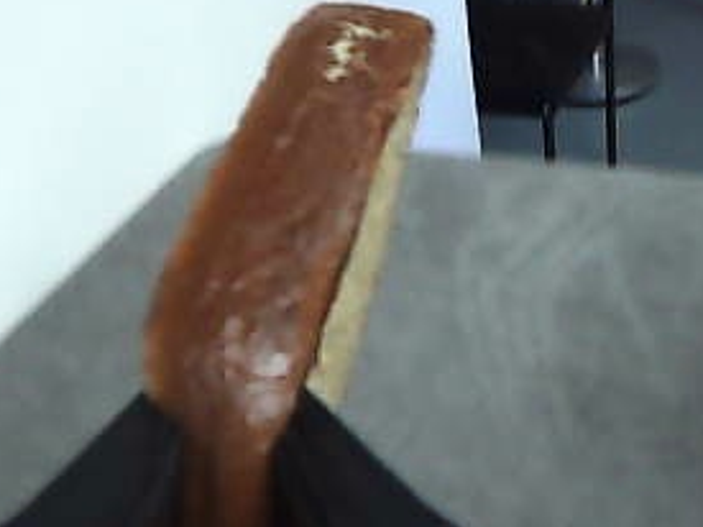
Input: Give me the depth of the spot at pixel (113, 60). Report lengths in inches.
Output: about 35.9 in
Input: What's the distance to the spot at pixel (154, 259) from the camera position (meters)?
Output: about 0.908 m
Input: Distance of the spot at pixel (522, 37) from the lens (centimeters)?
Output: about 221.3 cm
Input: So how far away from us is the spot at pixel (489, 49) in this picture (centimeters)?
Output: about 218.5 cm
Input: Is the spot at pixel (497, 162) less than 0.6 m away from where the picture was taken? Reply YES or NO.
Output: NO
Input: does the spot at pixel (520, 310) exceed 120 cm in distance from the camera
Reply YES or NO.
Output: NO
